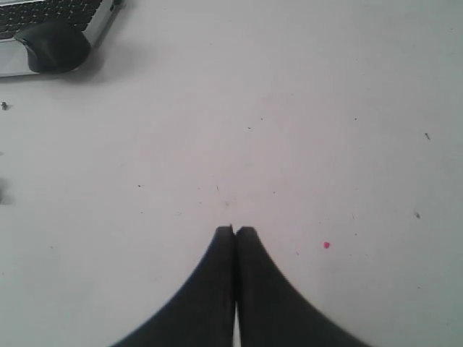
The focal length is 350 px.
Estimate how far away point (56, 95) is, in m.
0.39
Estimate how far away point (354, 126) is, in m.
0.30
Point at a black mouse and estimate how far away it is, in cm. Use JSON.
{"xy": [58, 47], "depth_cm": 38.1}
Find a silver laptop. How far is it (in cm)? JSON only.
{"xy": [89, 14], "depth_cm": 47.5}
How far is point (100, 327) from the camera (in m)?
0.22
